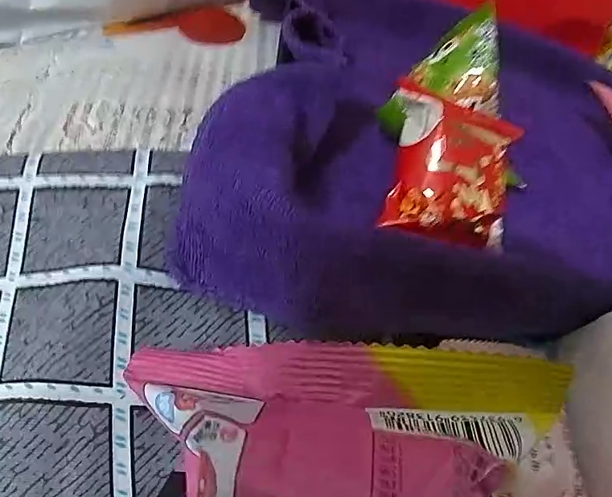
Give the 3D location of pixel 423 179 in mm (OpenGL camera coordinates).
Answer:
(41, 25, -170)

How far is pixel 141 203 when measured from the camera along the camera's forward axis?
16.6 centimetres

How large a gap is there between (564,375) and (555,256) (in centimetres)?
11.4

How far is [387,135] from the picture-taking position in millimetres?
218

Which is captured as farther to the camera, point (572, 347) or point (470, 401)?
point (572, 347)

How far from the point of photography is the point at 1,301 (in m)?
0.139

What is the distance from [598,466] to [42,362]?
0.181m

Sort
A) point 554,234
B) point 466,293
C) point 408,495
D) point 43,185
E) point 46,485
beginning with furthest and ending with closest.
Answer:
point 554,234 → point 43,185 → point 466,293 → point 46,485 → point 408,495

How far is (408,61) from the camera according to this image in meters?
0.268

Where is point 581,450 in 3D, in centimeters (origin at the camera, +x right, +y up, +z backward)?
(9.6, -6.5, -14.1)

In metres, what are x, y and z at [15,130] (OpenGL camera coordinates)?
(-0.128, 0.059, -0.192)

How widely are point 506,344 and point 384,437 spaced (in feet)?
0.293

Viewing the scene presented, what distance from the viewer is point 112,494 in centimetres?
11.6

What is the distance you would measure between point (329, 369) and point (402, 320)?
4.6 centimetres

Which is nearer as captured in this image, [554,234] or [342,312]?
[342,312]

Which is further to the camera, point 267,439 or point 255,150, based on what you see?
point 255,150

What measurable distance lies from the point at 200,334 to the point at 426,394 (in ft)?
0.252

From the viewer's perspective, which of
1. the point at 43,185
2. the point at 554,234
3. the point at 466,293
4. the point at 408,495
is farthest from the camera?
the point at 554,234

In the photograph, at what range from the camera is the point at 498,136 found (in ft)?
0.574

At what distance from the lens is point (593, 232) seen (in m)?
0.215

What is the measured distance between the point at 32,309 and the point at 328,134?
0.133 meters

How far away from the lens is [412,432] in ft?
0.304

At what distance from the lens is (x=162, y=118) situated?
0.210 m
